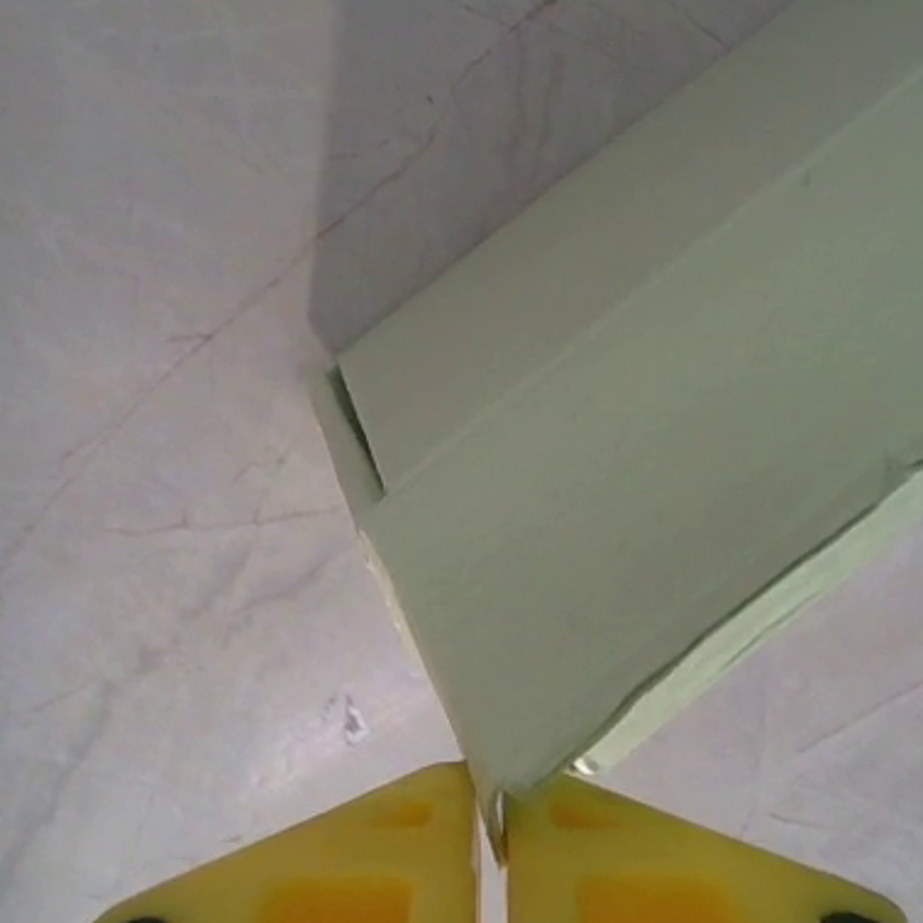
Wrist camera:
With respect to the gripper, is the box at pixel (767, 404) located on the left or on the right? Use a full sentence.
Answer:
With the gripper as reference, the box at pixel (767, 404) sits to the right.
Depth reading at the box at pixel (767, 404)? Use a full sentence.
Answer:
The camera is separated from the box at pixel (767, 404) by 0.093 m.
Robot, how far up or down in your own frame do you need to shift to line up with the box at pixel (767, 404)? Use a full sentence.
Answer:
In the tool frame, the box at pixel (767, 404)'s up/down displacement from the approach line is 0.036 m up.
